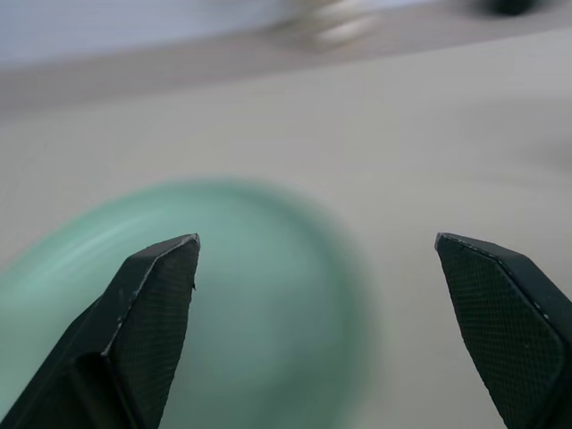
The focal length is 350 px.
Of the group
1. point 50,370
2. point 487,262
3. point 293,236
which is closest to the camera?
point 50,370

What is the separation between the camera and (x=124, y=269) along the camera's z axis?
7.1 cm

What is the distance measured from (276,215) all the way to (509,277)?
15.5 centimetres

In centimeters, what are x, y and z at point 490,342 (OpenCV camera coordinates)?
(4.5, 2.8, 7.7)

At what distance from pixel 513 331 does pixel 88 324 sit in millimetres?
79

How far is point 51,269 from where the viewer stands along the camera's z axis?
0.209 m

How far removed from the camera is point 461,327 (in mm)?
90

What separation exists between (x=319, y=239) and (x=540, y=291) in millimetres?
135

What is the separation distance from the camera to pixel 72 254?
0.710 ft

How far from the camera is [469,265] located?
85 millimetres

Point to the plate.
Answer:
(232, 314)

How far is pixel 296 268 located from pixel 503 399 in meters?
0.118

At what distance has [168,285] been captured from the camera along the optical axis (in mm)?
79

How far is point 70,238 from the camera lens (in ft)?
0.732

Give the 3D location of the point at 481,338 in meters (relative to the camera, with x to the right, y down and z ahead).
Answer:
(0.045, 0.028, 0.080)

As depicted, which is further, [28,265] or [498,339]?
[28,265]

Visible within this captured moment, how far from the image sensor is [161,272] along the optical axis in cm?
7.5
